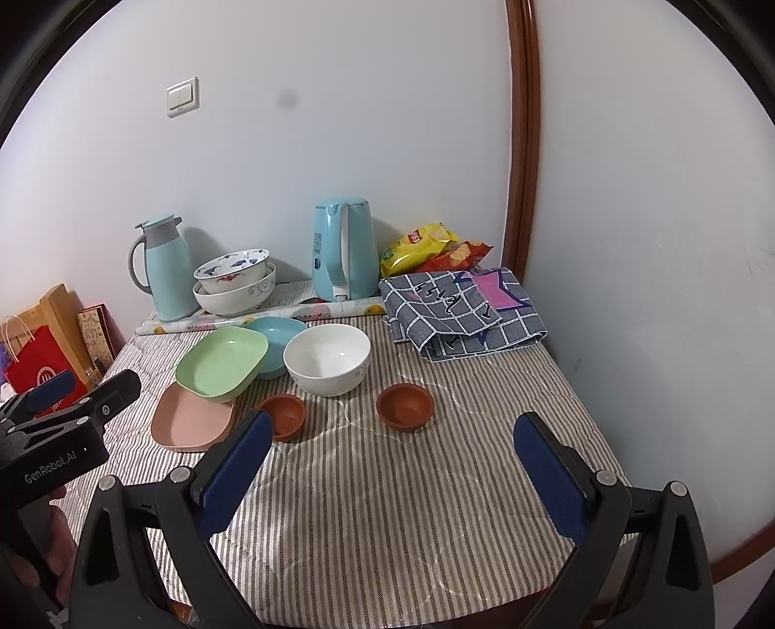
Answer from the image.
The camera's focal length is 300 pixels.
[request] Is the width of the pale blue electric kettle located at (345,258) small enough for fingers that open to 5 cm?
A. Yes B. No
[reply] B.
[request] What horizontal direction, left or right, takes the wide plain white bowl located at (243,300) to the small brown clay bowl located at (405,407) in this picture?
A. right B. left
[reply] A.
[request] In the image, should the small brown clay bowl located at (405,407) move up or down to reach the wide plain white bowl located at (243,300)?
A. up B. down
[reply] A.
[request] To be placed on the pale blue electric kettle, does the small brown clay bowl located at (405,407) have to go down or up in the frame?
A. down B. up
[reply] B.
